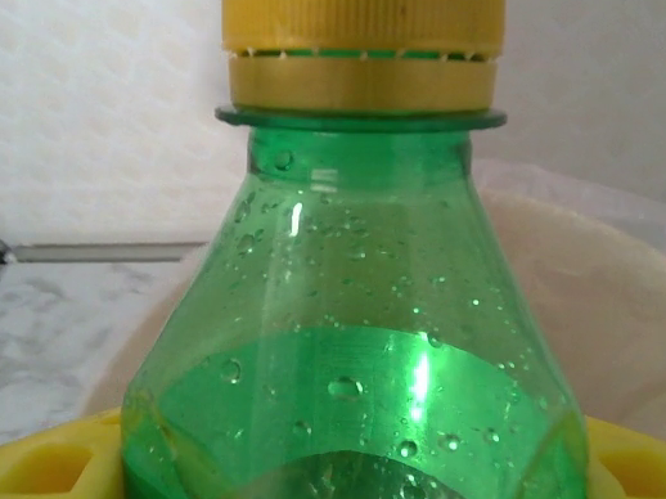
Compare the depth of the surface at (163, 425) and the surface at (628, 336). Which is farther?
the surface at (628, 336)
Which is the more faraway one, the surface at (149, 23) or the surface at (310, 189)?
the surface at (149, 23)
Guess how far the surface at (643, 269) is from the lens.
19.2 centimetres
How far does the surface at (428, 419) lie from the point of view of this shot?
6.7 centimetres
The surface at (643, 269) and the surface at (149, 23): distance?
40.3 centimetres
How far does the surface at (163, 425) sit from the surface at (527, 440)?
5.0 centimetres
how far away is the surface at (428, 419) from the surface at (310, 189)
3.6 centimetres
